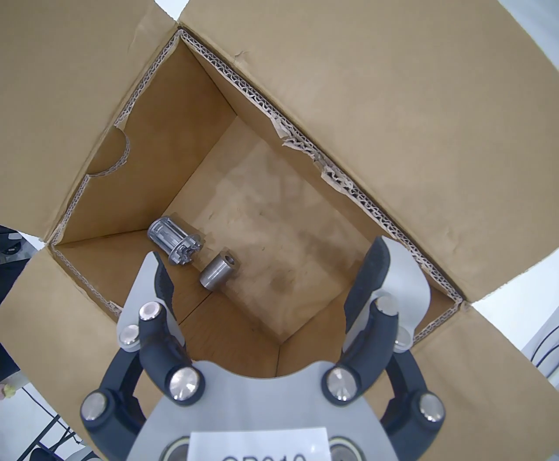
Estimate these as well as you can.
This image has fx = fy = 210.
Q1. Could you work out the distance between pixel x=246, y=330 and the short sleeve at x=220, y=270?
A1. About 9.8 cm apart.

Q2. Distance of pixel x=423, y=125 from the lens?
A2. Pixel x=423, y=125 sits about 12.4 cm away.

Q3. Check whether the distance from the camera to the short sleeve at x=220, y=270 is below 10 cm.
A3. No.

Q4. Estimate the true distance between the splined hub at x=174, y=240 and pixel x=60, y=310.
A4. Somewhere around 14.0 cm.

